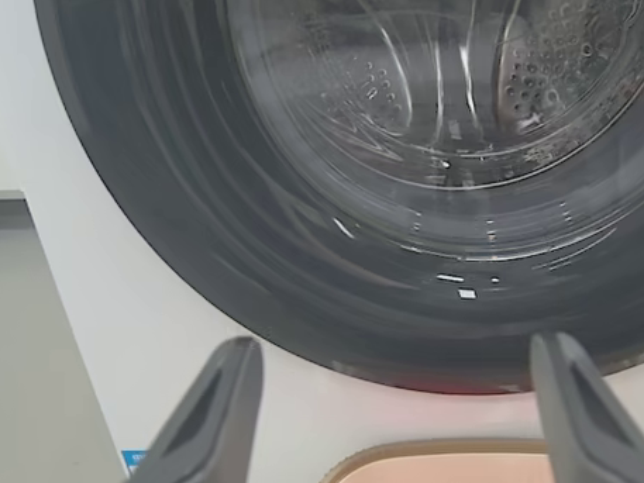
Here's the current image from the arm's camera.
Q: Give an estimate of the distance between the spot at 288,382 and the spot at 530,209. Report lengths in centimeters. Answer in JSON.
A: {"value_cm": 21.6}
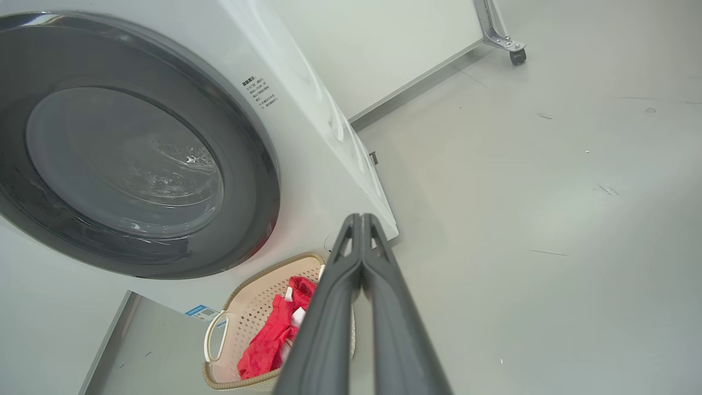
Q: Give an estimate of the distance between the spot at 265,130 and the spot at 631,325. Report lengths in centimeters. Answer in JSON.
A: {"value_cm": 59.7}
